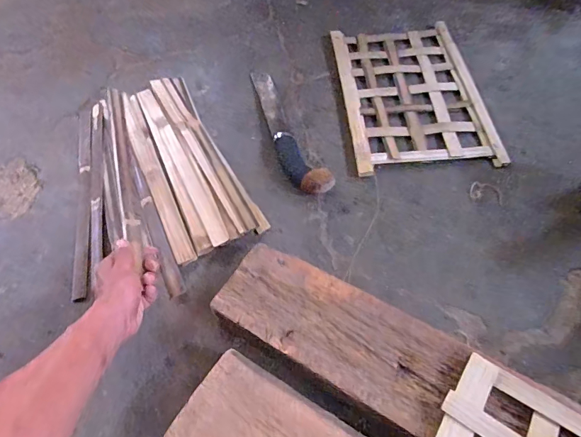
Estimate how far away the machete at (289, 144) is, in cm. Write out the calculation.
Endpoints: (250, 75), (324, 193)
Real span ≈ 24.3 cm
Span in the image = √((324 − 250)² + (193 − 75)²) = 139 px
Focal length ≈ 400 px
Distance from the camera = focal length × real span / span in the image = 400 × 24.3 / 139 = 69.9 cm
